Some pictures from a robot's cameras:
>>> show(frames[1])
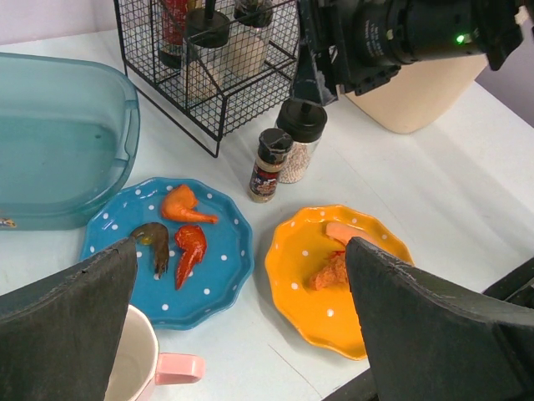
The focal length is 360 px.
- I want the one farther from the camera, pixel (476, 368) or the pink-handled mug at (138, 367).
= pink-handled mug at (138, 367)
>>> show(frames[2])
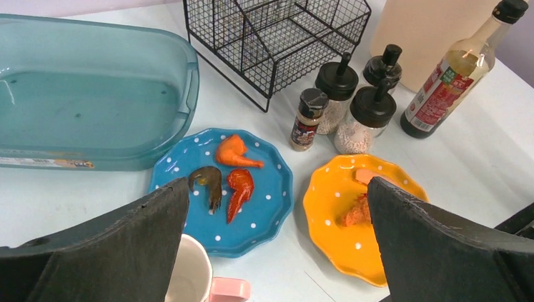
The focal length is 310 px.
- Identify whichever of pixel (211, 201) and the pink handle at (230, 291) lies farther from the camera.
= pixel (211, 201)
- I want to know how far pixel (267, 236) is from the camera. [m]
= 0.400
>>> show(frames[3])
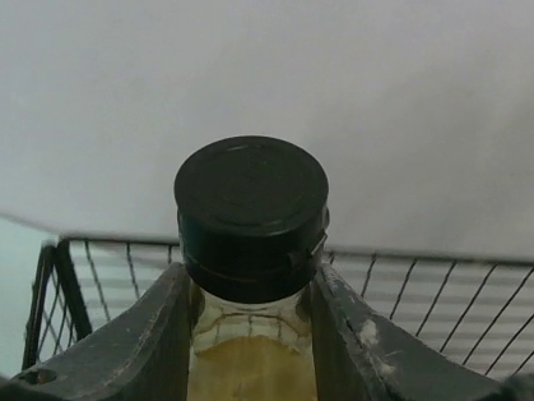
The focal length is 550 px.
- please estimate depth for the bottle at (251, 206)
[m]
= 0.105
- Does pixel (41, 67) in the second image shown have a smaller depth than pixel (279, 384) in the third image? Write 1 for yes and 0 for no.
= 0
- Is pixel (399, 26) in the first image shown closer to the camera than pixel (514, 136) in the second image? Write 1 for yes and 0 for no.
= 1
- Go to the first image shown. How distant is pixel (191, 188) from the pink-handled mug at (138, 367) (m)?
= 0.250
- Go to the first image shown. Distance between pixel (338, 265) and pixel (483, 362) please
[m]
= 0.371
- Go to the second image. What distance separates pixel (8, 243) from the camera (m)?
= 0.383
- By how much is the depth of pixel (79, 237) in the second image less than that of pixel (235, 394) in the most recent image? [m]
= 0.052
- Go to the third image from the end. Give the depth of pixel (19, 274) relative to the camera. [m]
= 0.380
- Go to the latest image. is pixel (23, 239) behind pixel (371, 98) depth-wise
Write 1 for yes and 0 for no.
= 1
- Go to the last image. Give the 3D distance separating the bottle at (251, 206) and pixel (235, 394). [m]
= 0.054
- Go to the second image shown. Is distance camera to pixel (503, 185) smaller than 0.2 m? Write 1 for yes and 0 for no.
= 0
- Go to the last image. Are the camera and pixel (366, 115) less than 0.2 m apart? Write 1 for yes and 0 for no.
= 0
